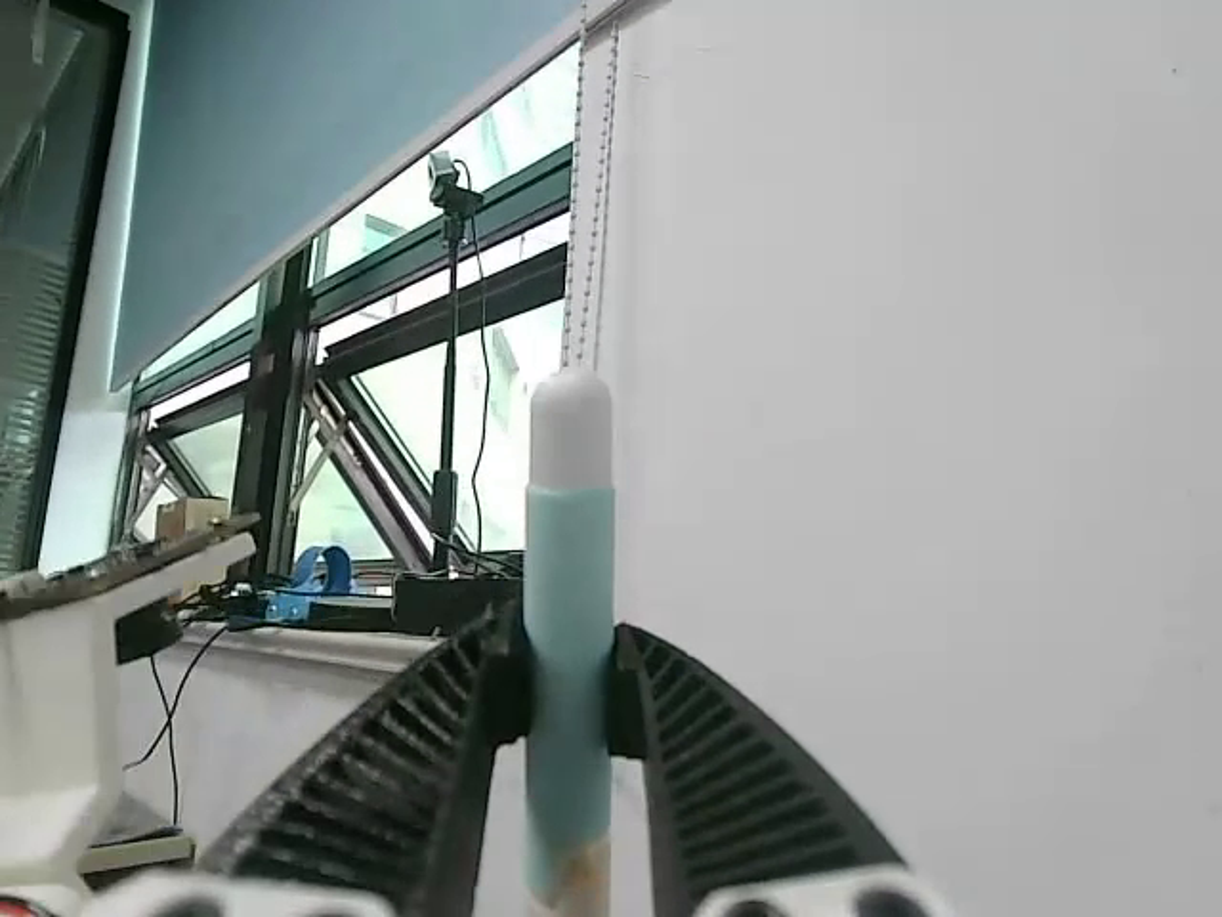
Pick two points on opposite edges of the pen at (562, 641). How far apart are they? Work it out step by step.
True size ≈ 1.2 cm
Edge pixels: (529, 641), (613, 641)
Size in the image = 613 − 529 = 84 px
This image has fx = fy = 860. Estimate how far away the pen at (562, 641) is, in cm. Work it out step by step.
Depth = focal length × true size ÷ size in the image = 860 × 1.2 ÷ 84 = 12.3 cm
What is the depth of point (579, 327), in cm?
67.9
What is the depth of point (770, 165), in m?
0.576
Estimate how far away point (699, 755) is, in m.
0.096
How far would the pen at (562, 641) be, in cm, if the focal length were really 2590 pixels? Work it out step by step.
Depth = focal length × true size ÷ size in the image = 2590 × 1.2 ÷ 84 = 37.0 cm
